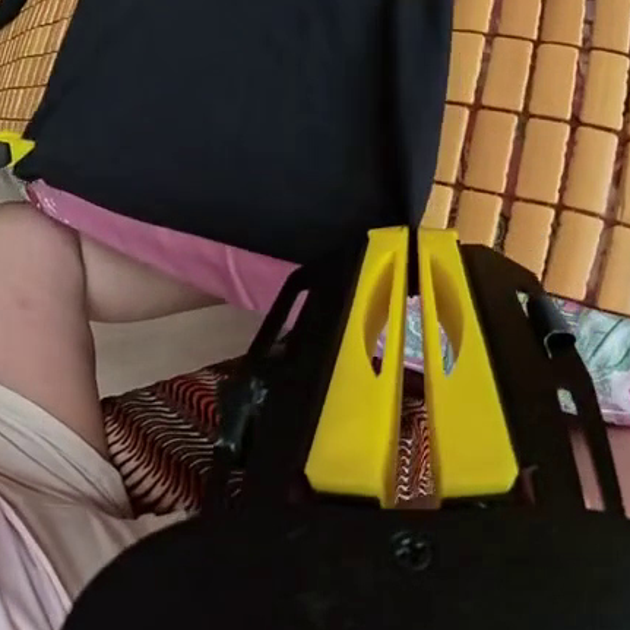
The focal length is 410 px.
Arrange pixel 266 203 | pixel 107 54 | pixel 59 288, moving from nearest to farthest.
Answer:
pixel 266 203 → pixel 107 54 → pixel 59 288

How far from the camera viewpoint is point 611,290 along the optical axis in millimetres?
146

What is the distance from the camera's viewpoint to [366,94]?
18.2 cm

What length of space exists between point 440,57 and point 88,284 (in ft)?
1.487

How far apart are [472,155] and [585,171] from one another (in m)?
0.052

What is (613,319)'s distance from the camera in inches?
5.91

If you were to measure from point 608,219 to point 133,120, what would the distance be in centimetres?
30.8

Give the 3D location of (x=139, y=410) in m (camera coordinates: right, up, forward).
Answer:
(-0.199, -0.110, 0.452)

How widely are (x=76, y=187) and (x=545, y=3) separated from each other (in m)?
0.373

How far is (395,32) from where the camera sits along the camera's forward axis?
163 millimetres

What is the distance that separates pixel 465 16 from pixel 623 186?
0.113m

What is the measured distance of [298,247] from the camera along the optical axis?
22.0 cm

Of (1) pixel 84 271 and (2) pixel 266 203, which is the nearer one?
(2) pixel 266 203

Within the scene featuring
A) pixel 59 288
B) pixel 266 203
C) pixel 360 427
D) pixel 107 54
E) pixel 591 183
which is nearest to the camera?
pixel 360 427

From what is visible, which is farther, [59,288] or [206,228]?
[59,288]

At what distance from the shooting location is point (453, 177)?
173 mm

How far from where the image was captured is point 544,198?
15.4 cm

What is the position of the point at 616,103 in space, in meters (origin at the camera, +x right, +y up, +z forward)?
(0.129, 0.089, 0.129)

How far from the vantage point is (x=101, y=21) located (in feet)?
0.921

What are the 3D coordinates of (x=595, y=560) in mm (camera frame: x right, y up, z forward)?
(34, -35, 42)

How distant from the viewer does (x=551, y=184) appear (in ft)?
0.496

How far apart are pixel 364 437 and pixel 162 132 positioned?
0.260m

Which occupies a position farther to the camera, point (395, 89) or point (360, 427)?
point (395, 89)
